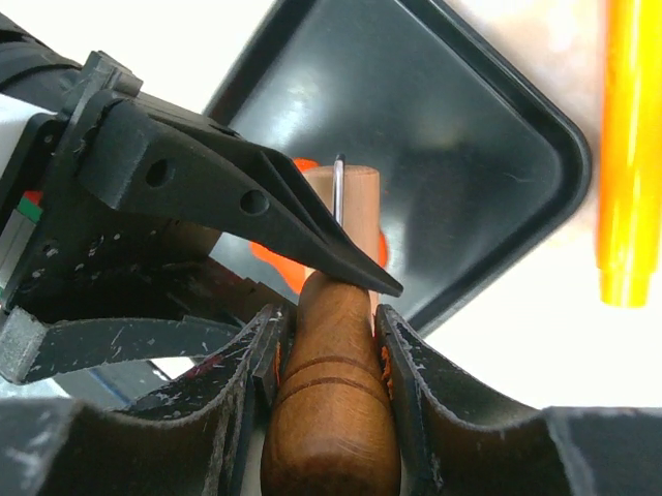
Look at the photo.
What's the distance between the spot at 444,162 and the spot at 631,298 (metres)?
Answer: 0.138 m
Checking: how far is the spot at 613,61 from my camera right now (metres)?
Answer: 0.232 m
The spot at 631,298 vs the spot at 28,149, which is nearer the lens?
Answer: the spot at 28,149
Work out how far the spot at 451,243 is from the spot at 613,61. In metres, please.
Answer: 0.140 m
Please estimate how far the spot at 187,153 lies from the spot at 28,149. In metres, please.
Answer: 0.035 m
